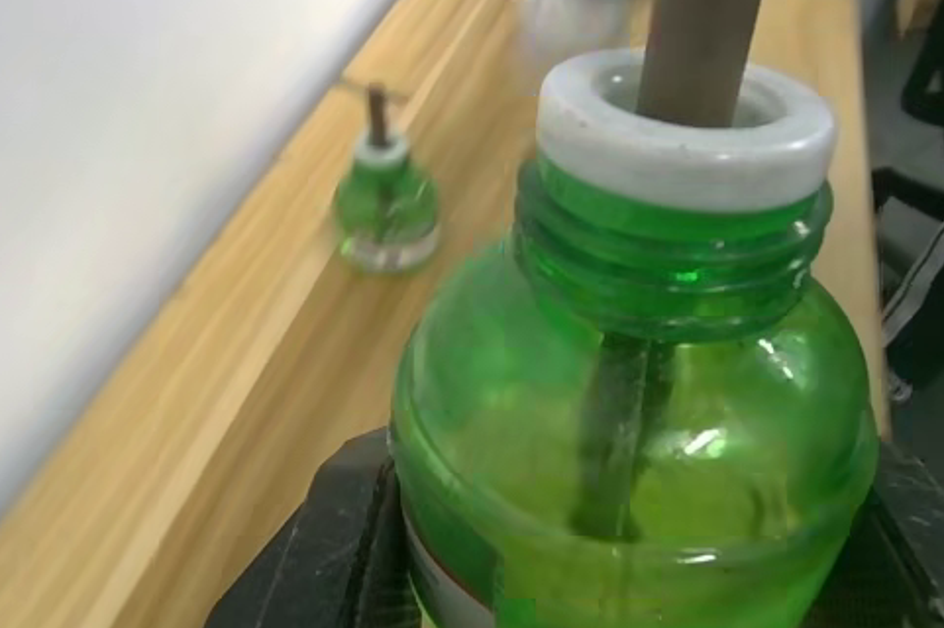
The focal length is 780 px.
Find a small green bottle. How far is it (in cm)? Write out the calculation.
Location: (385, 197)
Opposite edges: (340, 182), (426, 176)
Size in pixels = √((426 - 340)² + (182 - 176)²) = 86 px
Physical size ≈ 3.4 cm
Depth = focal length × physical size / size in pixels = 780 × 3.4 / 86 = 30.8 cm
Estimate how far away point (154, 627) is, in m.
0.226
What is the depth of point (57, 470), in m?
0.260
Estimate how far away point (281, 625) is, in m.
0.061
